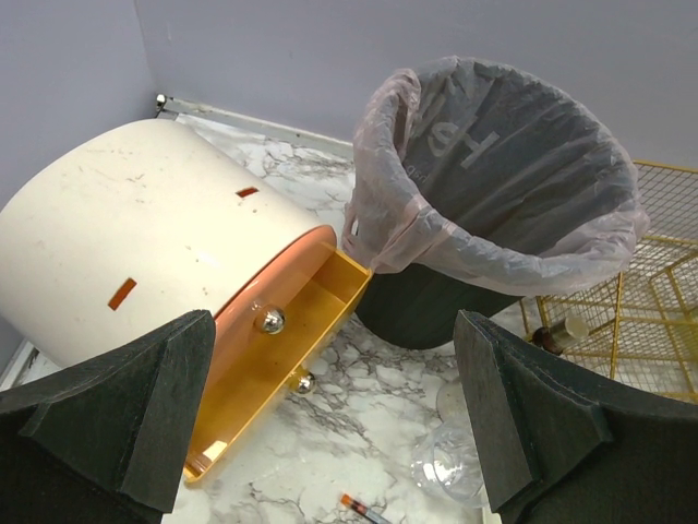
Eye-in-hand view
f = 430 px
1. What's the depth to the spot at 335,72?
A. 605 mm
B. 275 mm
A.
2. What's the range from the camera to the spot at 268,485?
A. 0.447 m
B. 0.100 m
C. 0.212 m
A.
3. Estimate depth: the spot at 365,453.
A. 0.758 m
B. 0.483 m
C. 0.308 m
B.
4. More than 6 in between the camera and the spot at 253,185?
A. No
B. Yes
B.
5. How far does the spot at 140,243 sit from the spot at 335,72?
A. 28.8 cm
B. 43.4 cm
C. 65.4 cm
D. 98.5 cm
B.
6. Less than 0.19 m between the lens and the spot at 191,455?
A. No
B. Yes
A.
